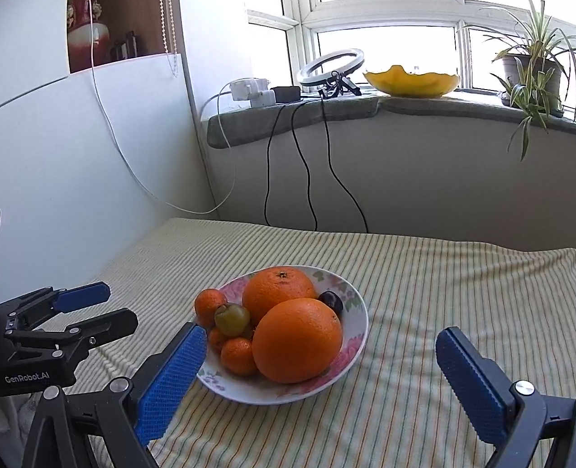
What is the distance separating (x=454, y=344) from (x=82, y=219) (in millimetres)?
591

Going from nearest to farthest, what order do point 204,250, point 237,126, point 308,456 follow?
point 308,456 → point 204,250 → point 237,126

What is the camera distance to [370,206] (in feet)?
1.817

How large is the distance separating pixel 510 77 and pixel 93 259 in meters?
0.832

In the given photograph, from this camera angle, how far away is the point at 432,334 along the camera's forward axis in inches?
9.30

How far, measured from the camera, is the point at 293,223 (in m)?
0.644

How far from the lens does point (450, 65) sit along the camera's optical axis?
892 millimetres

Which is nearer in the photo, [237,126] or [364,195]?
[364,195]

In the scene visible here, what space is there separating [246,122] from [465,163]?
46.3 cm

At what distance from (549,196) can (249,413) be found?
1.951 ft

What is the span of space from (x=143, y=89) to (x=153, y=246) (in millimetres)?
357

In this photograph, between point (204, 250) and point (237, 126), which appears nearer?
point (204, 250)

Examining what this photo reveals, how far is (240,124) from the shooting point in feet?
1.968

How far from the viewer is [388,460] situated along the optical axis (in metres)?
0.142

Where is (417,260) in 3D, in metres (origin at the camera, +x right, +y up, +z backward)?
(0.170, -0.035, -0.337)

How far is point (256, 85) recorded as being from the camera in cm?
56.3

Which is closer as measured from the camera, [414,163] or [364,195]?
[414,163]

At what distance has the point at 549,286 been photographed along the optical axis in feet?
0.731

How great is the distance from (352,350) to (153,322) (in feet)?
0.850

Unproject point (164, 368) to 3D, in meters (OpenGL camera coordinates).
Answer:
(-0.042, -0.043, -0.077)

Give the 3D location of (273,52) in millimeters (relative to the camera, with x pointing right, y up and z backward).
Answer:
(-86, 788, -1022)

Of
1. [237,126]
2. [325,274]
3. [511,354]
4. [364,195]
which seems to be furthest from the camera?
[237,126]

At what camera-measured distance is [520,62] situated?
0.830 feet
